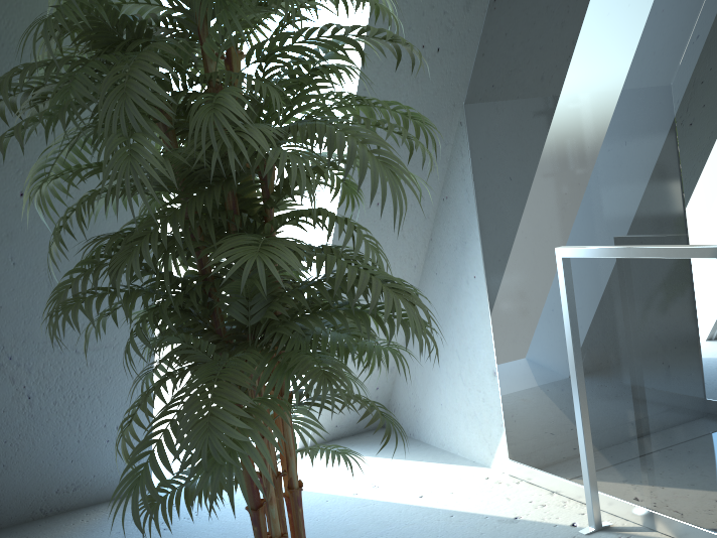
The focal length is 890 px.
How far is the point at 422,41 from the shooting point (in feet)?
9.64

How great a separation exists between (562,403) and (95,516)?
6.08 feet

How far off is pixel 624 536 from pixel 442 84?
5.17 ft

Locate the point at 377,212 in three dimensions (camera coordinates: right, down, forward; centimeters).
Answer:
(7, -21, 333)

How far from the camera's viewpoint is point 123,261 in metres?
1.71

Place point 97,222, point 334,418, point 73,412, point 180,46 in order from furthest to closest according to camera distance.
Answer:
point 334,418
point 73,412
point 97,222
point 180,46

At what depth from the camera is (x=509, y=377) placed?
10.5 feet

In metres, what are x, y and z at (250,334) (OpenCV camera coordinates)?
(-0.22, 0.14, 1.85)

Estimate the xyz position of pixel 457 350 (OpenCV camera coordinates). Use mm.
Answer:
(387, 316, 3489)

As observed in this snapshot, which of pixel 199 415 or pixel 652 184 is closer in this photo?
pixel 199 415

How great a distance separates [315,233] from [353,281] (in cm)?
183

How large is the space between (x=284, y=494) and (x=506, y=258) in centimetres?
137

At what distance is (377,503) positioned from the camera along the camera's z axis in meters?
3.20

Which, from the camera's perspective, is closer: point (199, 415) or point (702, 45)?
point (199, 415)

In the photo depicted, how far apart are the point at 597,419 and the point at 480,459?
0.77 meters

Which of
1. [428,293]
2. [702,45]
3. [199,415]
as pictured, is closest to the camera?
[199,415]

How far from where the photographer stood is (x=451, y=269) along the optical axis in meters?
3.43

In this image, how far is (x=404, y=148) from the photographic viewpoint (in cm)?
319

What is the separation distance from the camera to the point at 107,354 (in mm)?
3178

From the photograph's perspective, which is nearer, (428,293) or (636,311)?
(636,311)

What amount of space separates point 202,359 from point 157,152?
503 millimetres

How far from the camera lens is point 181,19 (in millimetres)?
1866

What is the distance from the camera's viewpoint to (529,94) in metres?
2.84
